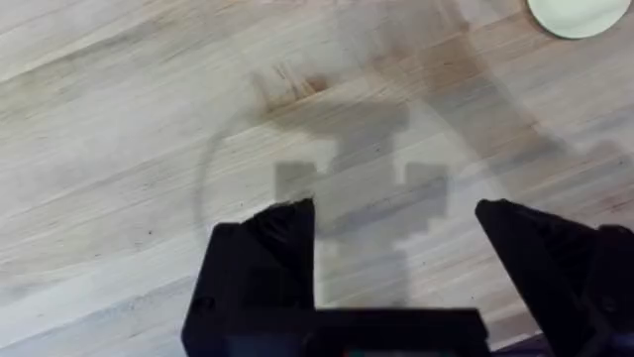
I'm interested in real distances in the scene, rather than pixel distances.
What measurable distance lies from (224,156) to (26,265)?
0.864ft

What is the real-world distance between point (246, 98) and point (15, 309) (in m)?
0.37

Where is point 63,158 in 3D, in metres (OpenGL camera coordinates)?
(-0.280, 0.027, -0.403)

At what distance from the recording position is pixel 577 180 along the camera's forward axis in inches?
16.09

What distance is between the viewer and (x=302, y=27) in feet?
1.28

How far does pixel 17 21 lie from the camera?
387mm

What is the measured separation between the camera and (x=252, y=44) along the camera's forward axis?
1.283 ft

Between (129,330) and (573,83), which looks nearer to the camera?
(573,83)

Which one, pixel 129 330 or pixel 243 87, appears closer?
pixel 243 87

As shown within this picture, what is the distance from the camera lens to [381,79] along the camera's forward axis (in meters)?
0.40

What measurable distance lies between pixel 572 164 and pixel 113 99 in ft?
1.70

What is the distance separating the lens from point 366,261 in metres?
0.42

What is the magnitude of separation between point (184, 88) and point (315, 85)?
144mm

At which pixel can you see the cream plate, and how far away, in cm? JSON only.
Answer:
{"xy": [581, 15], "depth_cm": 38.3}

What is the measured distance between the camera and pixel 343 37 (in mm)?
391

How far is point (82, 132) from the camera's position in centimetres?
40.0

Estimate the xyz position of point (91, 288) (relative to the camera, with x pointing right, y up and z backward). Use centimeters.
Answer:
(-25.9, -12.3, -41.9)
